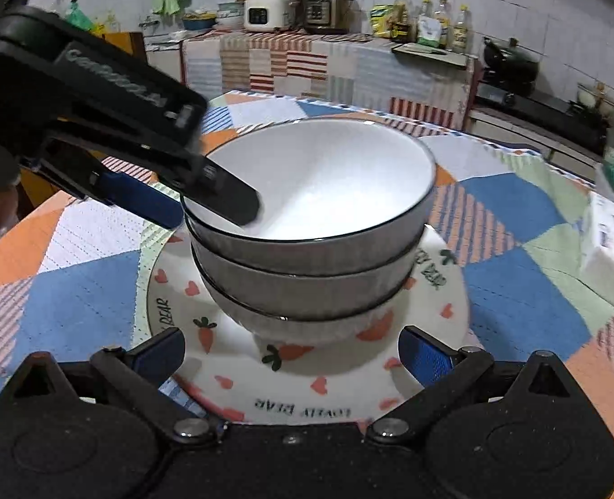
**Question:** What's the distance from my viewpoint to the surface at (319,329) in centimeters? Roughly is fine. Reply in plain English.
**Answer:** 14 cm from the camera.

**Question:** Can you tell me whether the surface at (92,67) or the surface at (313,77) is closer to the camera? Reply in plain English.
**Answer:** It looks like the surface at (92,67) is nearer.

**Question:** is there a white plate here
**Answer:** yes

